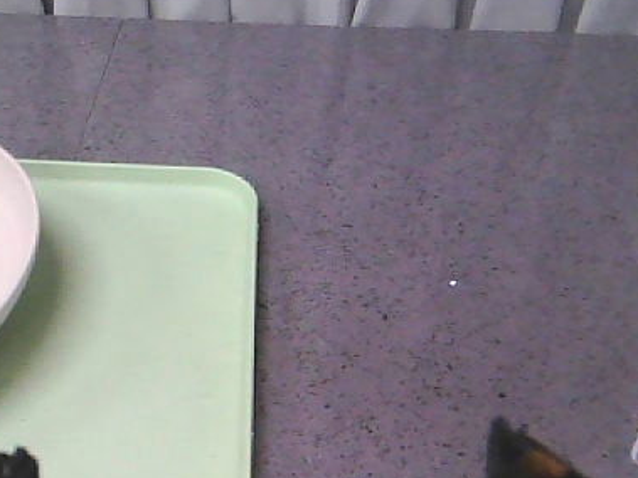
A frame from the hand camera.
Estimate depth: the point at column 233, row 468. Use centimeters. Approximately 34.4 cm.
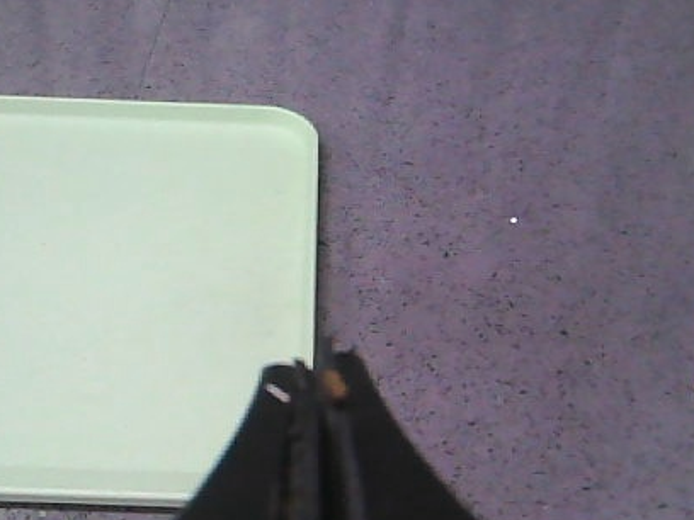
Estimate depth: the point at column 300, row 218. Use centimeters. Approximately 44.7 cm.
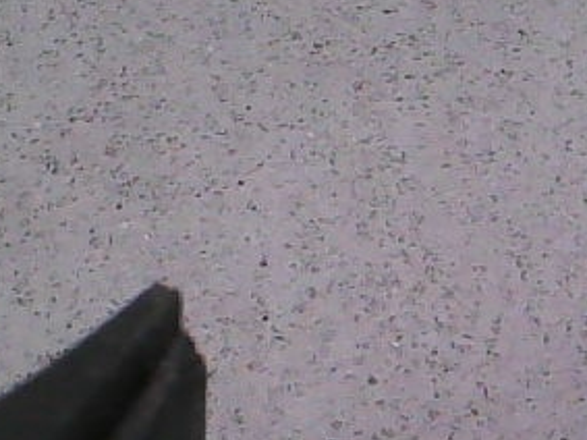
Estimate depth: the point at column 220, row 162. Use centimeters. Approximately 36.3 cm.
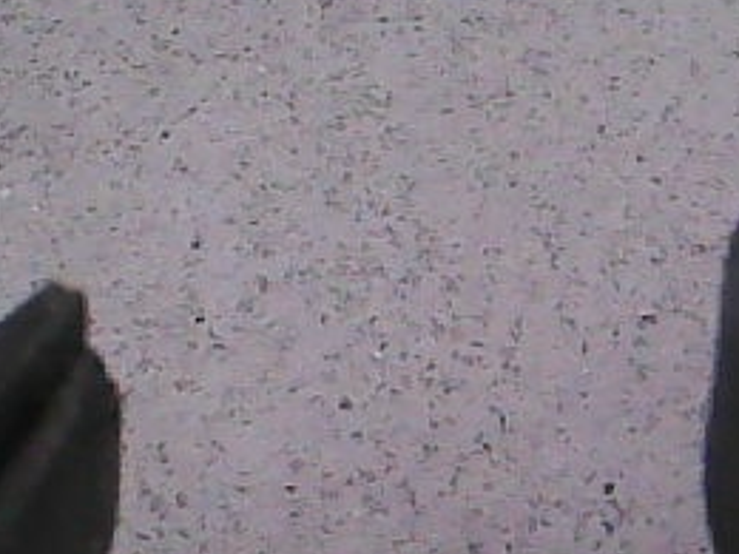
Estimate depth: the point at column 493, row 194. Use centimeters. Approximately 34.1 cm.
